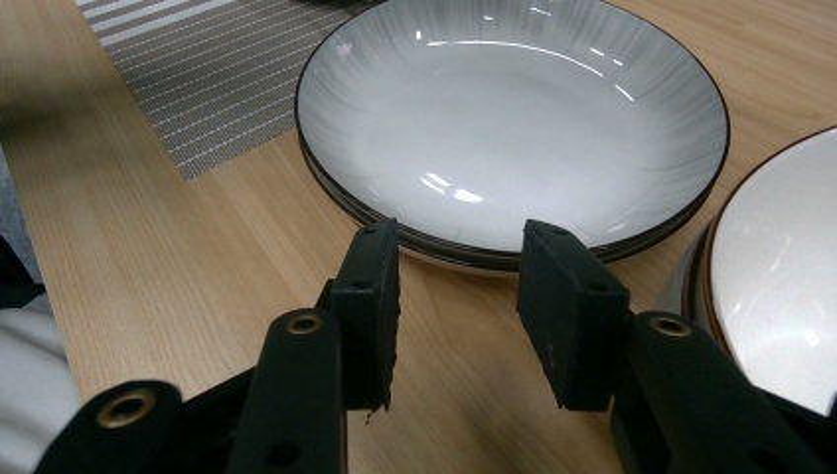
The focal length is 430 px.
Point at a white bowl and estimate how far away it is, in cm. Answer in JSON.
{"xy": [498, 113], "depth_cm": 21.5}
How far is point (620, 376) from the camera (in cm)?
7.2
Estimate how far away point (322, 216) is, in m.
0.194
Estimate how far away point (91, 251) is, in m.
0.185
